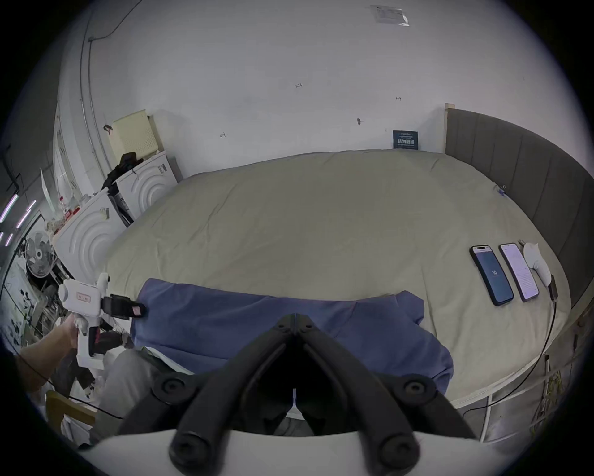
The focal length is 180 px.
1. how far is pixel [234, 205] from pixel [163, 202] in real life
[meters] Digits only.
0.747
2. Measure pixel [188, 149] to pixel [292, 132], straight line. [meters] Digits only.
0.952
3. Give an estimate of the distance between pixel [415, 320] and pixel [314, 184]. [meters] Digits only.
0.538
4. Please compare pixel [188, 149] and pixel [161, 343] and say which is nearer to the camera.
pixel [161, 343]
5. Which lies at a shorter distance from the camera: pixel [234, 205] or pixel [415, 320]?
pixel [415, 320]
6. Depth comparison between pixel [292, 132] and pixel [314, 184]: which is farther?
pixel [292, 132]
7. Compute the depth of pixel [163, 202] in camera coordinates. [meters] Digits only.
0.938
